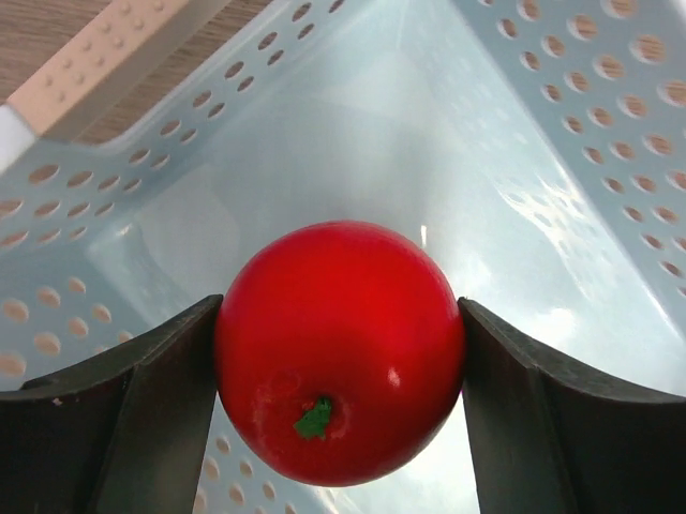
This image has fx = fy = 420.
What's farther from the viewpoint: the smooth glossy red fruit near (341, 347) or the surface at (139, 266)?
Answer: surface at (139, 266)
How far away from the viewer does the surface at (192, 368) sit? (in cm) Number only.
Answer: 11.2
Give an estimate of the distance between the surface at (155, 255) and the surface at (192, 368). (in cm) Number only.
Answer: 8.9
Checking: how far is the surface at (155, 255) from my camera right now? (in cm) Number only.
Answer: 18.4
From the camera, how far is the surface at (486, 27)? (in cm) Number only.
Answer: 16.8
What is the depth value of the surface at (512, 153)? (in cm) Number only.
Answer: 18.1
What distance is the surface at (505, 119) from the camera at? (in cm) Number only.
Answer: 17.8
